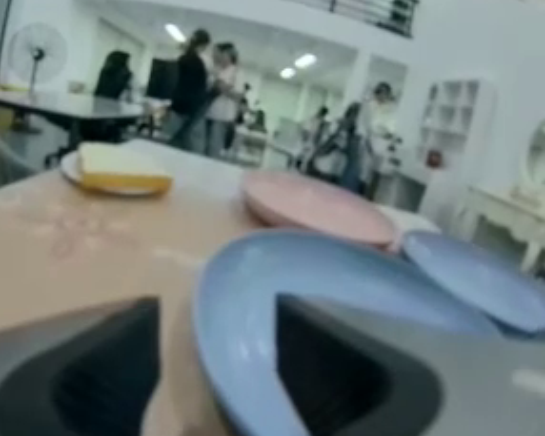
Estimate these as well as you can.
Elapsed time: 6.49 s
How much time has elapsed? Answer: The elapsed time is 6.49 s.
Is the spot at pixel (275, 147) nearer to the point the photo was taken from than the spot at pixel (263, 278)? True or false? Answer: false
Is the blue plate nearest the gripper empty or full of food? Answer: The nearest blue plate is empty.
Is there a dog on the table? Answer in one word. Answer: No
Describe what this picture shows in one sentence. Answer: A gripper is held over a table with blue and pink plates and a yellow and white sponge-like item on a plate, while several people stand in a bright room behind.
